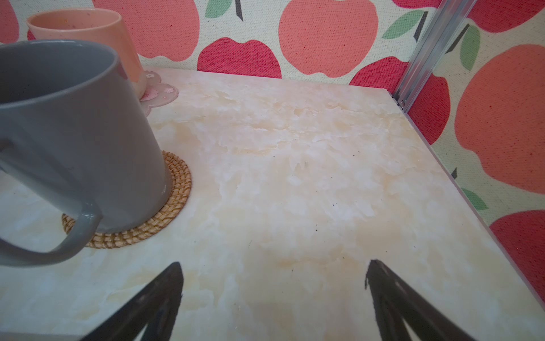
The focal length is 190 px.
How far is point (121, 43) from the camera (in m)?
0.239
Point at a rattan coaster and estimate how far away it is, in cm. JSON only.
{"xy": [105, 240], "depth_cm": 15.8}
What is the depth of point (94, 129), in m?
0.106
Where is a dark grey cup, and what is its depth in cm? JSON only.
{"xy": [80, 149], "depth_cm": 10.6}
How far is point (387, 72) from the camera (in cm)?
41.3
